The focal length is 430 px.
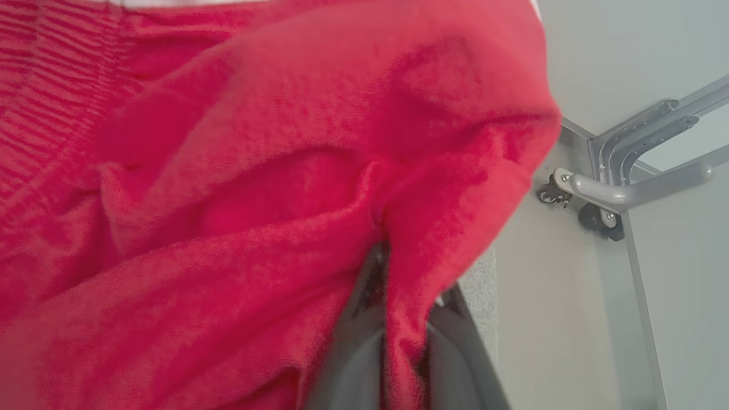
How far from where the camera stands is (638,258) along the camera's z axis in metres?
0.711

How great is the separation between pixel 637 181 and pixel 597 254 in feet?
0.548

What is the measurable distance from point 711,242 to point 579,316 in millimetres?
244

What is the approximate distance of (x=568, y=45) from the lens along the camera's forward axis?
0.662 meters

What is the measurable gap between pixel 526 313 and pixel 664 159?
1.497 ft

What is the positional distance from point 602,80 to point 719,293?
1.273 ft

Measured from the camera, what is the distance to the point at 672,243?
66.7 cm

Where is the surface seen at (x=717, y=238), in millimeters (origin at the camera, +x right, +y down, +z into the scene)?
(538, 51, 604)

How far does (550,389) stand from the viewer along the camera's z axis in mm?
643

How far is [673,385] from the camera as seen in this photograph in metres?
0.589

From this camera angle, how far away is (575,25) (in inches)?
24.78

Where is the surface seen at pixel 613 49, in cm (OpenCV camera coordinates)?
(39.9, -25.0, 65.8)

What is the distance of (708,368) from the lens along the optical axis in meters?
0.556

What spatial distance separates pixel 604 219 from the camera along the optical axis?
0.813m

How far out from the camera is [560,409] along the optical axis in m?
0.635

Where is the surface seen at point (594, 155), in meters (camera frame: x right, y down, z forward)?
(0.470, -0.103, 0.842)

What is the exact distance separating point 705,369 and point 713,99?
1.528ft

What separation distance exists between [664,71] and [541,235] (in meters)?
0.346
